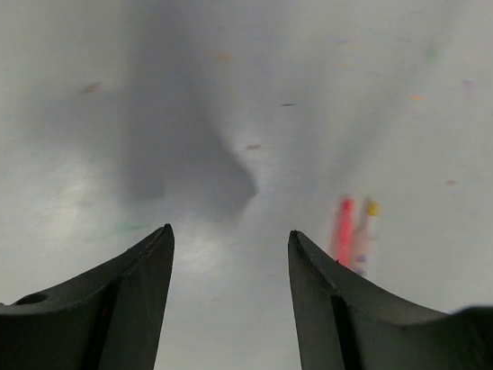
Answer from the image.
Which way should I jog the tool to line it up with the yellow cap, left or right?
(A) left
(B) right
(B) right
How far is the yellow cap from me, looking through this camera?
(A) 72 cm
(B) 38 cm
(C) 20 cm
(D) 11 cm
(C) 20 cm
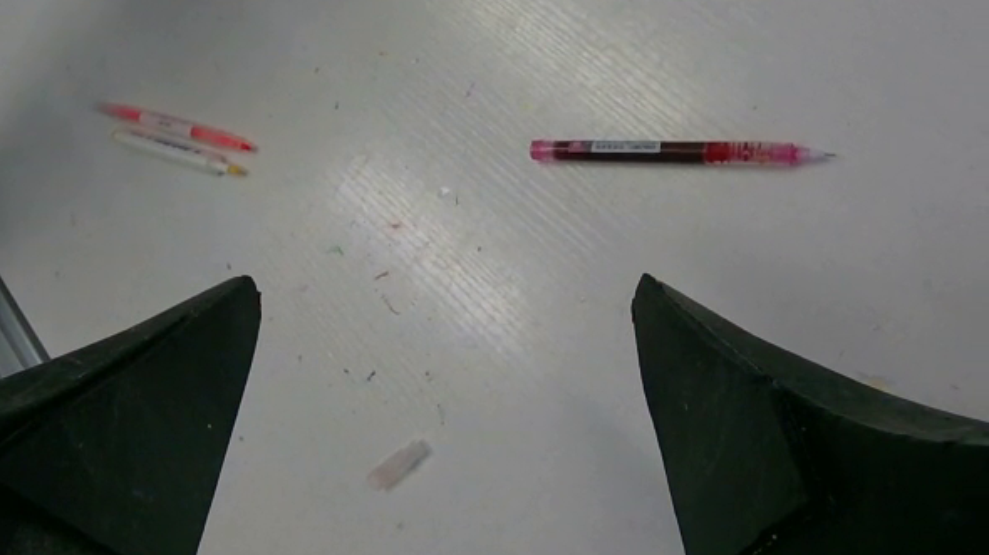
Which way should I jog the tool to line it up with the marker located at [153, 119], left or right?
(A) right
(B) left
(B) left
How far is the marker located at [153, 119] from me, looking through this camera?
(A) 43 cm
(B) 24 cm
(A) 43 cm
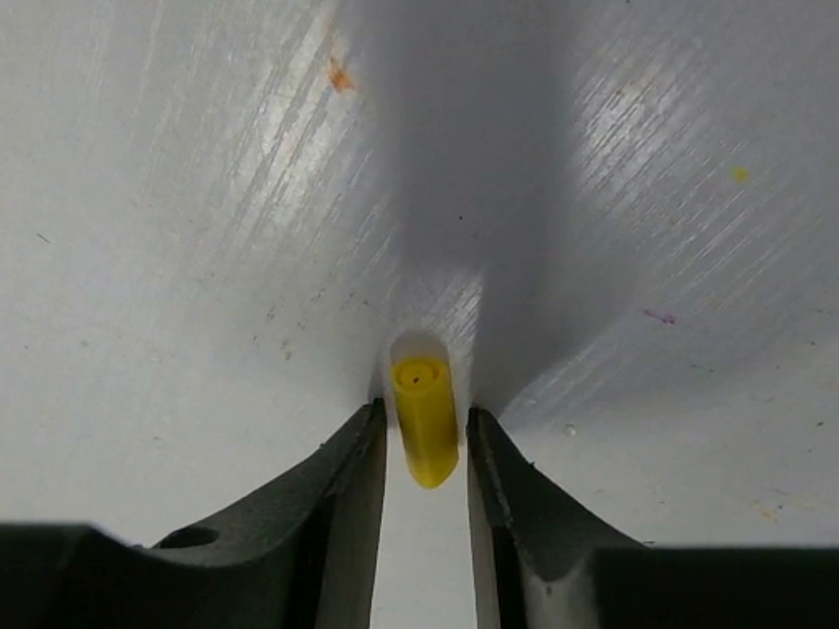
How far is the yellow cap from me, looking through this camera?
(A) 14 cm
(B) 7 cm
(A) 14 cm
